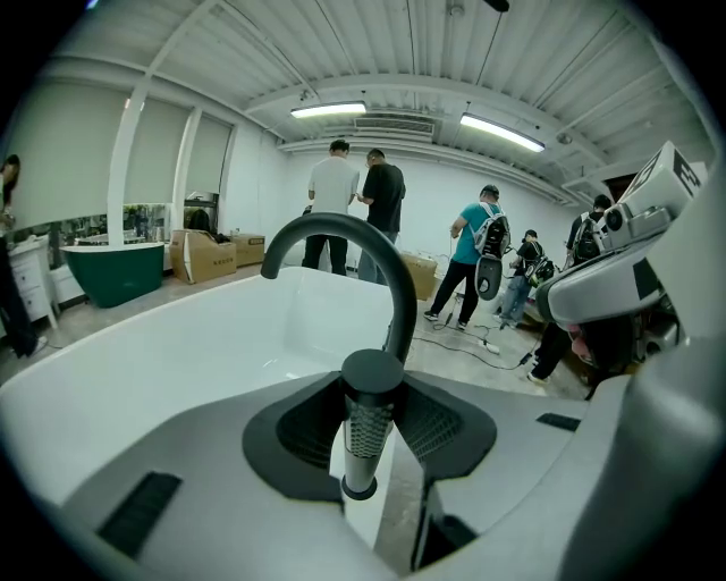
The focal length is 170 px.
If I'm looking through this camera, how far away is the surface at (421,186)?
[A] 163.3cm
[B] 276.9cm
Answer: B
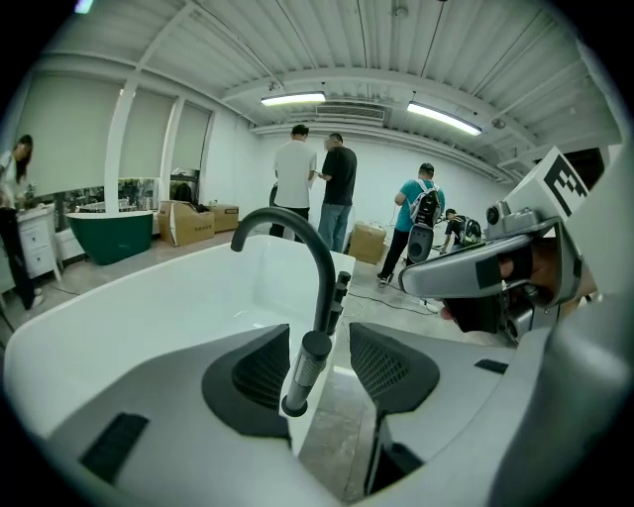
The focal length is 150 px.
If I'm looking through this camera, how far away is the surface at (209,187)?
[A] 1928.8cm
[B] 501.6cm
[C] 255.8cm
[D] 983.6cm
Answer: C
